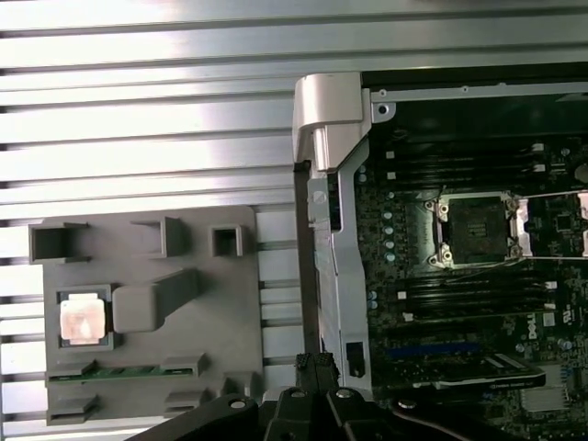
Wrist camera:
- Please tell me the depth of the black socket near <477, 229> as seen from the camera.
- It's 36.3 cm away.
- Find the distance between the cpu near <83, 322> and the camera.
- Around 35.2 cm.
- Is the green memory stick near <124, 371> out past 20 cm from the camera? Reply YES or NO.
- YES.
